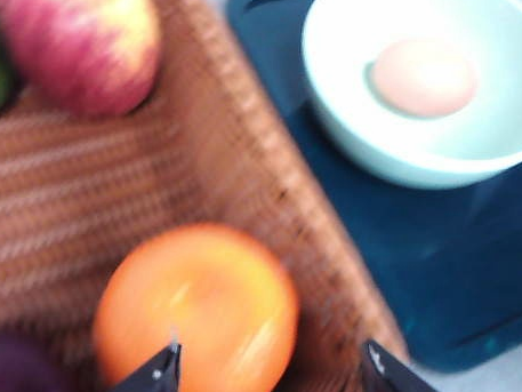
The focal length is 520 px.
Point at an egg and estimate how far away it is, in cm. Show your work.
Location: (423, 77)
Opposite edges: (370, 78), (476, 78)
Span in pixels = 476 - 370 = 106 px
Real span ≈ 6.4 cm
Distance from the camera = focal length × real span / span in pixels = 520 × 6.4 / 106 = 31.4 cm
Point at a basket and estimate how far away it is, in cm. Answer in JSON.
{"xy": [239, 165], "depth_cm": 24.1}
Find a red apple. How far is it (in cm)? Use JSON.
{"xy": [85, 31], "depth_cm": 22.5}
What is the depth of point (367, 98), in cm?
32.1
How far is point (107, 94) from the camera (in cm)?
24.7
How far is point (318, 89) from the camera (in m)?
0.248
